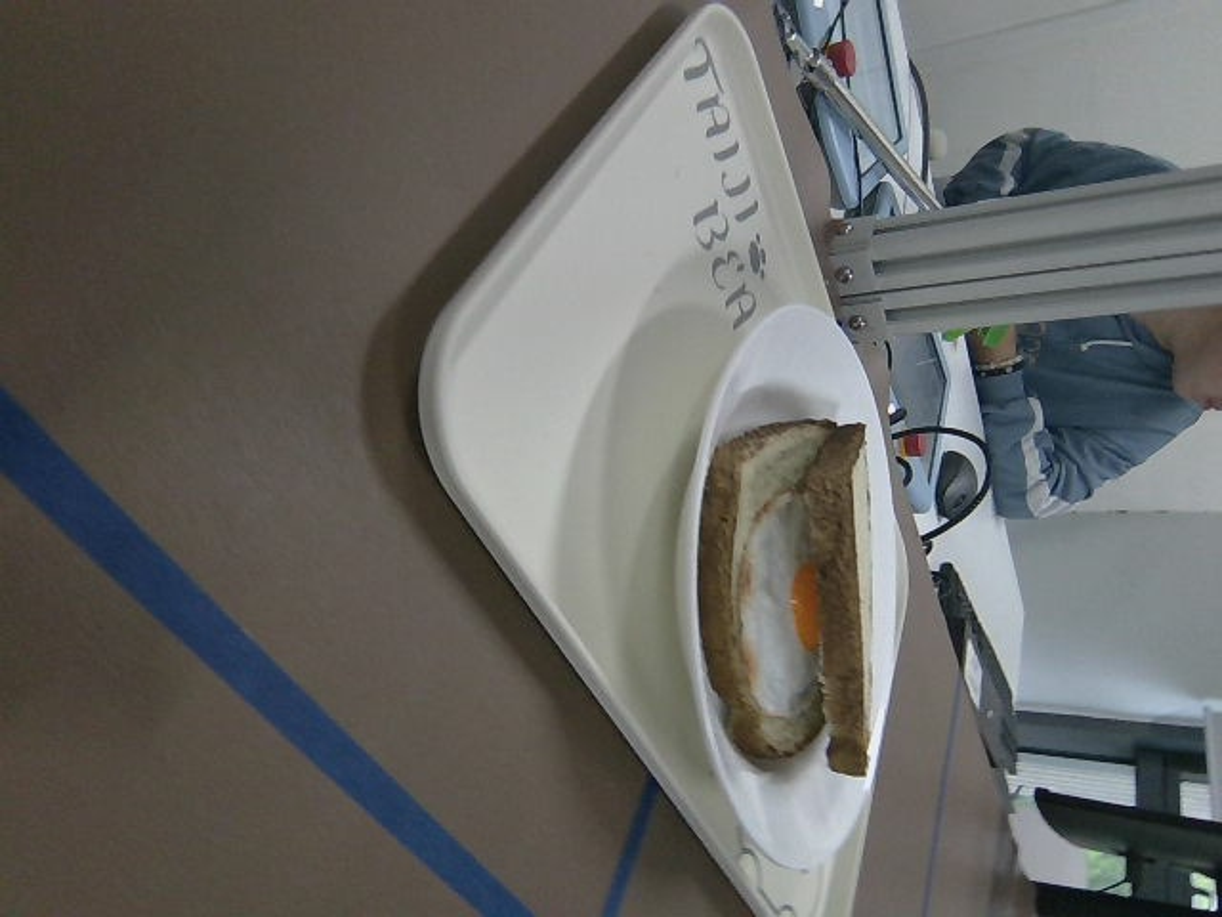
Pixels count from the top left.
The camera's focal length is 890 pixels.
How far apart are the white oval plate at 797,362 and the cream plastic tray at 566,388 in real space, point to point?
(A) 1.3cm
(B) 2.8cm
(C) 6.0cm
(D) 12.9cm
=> (D)
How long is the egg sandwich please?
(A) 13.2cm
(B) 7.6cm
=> (A)
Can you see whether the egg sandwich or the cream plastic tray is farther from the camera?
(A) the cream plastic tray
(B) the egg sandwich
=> (B)
